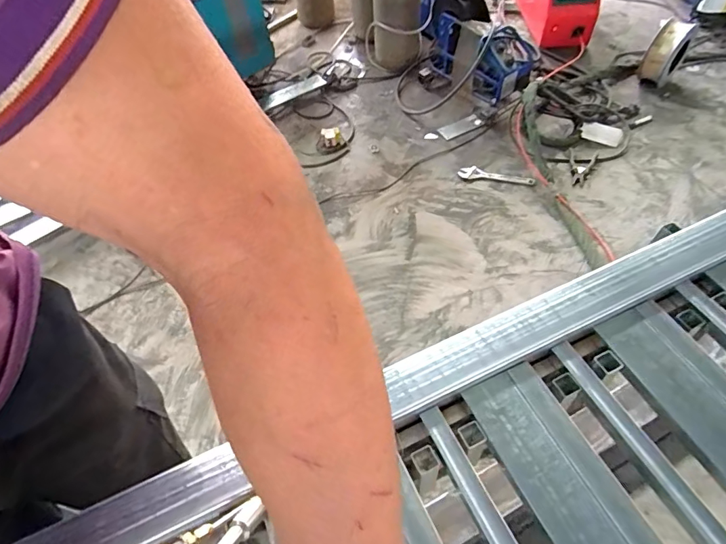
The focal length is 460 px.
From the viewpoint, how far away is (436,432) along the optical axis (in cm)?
43.1

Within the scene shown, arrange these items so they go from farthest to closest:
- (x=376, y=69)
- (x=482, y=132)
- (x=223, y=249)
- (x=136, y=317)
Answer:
1. (x=376, y=69)
2. (x=482, y=132)
3. (x=136, y=317)
4. (x=223, y=249)

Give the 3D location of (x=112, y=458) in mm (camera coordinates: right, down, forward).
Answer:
(-306, 228, 558)

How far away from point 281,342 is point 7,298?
0.374 m

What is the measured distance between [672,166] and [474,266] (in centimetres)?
95.4

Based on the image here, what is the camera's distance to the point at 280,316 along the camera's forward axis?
0.175 m

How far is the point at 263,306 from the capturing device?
0.173 m

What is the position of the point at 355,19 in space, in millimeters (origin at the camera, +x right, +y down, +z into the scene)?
(-39, -1383, 2495)

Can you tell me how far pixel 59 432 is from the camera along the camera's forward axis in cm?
50.0

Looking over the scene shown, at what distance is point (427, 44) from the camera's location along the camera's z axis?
2.200 metres

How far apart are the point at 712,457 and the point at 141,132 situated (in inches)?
20.40

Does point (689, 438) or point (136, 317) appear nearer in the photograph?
point (689, 438)

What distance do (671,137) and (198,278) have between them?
89.30 inches

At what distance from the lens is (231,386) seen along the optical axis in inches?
7.18

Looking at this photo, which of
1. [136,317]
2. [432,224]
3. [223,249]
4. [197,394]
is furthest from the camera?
[432,224]

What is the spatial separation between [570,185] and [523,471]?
1587 mm

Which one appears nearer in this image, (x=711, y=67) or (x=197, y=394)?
(x=197, y=394)

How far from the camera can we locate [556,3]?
2.289m

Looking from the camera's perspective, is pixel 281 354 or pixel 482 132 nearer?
pixel 281 354

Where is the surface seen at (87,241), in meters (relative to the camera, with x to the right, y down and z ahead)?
(-1.042, -0.114, 1.727)

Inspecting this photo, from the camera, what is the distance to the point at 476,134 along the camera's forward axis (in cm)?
199.6

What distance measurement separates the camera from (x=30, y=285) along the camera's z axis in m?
0.434

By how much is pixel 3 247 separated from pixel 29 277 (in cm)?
3.4
